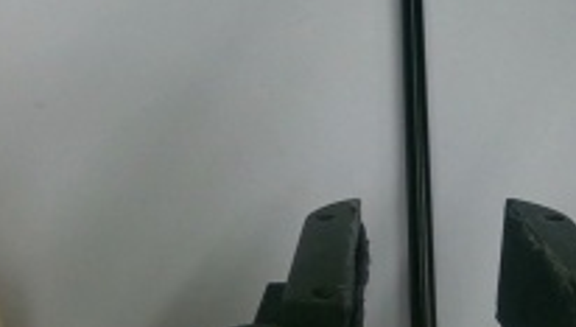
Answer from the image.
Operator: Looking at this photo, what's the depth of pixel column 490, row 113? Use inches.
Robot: Looking through the camera, pixel column 490, row 113 is about 6 inches away.
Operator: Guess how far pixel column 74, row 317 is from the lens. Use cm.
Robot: From where the picture was taken, pixel column 74, row 317 is about 14 centimetres away.
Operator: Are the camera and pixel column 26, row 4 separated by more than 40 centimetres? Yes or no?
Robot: no
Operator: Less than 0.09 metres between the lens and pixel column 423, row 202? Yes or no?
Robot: no
